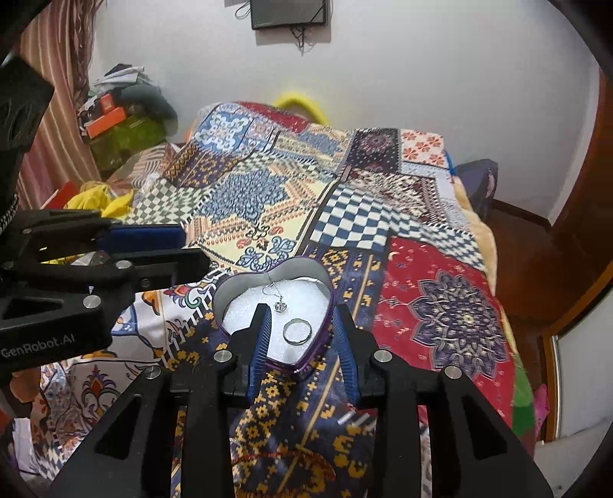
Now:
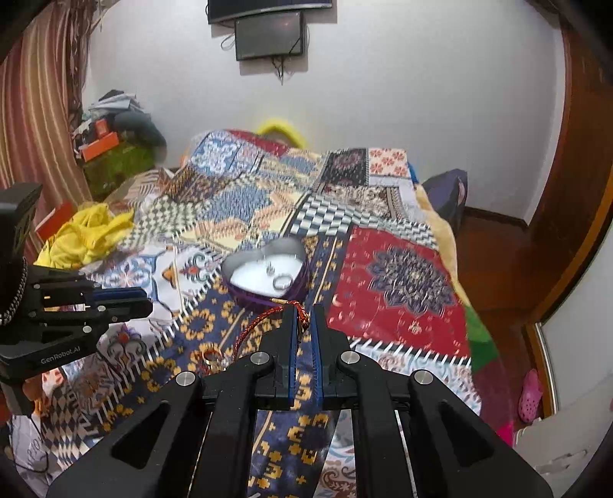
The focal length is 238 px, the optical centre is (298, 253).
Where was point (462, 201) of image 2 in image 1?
[491, 194]
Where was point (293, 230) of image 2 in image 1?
[314, 237]
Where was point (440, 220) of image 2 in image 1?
[481, 225]
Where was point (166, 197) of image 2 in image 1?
[164, 181]
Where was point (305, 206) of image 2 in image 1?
[331, 202]
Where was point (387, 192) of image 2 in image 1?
[422, 184]
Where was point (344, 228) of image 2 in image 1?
[381, 239]
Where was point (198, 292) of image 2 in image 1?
[186, 323]
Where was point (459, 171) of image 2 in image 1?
[489, 162]
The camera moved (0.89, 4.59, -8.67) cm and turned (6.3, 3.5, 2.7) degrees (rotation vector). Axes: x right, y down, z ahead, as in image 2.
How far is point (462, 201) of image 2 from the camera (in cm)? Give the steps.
Same point in image 1: (491, 194)
Lens distortion: too large to triangulate
Depth by eye: about 111.0 cm
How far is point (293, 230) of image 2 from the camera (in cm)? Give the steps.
Same point in image 1: (314, 237)
Lens distortion: small
With the camera's turn undone = (314, 237) rotated by (-6.3, -3.5, -2.7) degrees = (299, 263)
Disparity in y = 263 - 230 = 33 px
Pixels from centre = 263 - 253 = 10 px
Depth = (focal length * move down - pixels from centre * move ahead) / disparity = (238 * 4.59 - 10 * (-8.67)) / 33 = (1092.42 - (-86.7)) / 33 = 1179.12 / 33 = 35.7 cm
